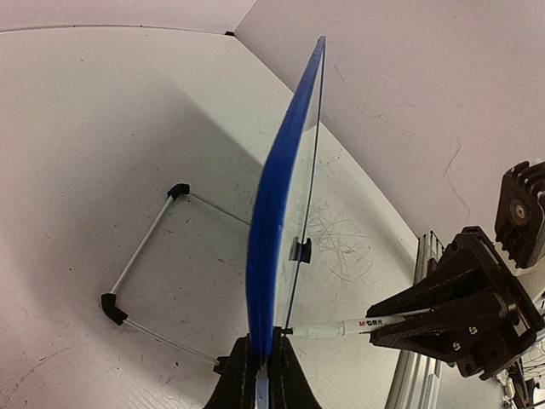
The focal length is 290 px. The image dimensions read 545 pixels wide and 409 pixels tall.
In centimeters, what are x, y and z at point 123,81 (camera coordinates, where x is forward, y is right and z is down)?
(34.2, -19.3, -16.0)

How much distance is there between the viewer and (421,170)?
24.28 inches

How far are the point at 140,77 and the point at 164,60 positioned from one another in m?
0.086

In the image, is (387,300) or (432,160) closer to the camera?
(387,300)

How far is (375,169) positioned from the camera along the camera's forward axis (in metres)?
0.665

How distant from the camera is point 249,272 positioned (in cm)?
6.0

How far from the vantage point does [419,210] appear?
2.119 feet

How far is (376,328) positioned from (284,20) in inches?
28.77

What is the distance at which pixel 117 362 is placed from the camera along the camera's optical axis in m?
0.168

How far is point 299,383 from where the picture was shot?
64mm

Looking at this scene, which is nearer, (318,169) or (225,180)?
(225,180)

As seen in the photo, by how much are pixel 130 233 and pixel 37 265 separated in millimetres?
89

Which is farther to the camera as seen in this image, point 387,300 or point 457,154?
point 457,154

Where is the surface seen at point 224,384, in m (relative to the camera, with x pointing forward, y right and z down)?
(0.064, -0.010, 0.048)

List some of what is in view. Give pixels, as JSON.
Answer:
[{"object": "wire stand", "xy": [146, 237]}]

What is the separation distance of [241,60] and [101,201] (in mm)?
507

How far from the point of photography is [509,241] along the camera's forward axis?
4.74 inches

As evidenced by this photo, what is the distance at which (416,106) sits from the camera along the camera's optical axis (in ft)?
1.885
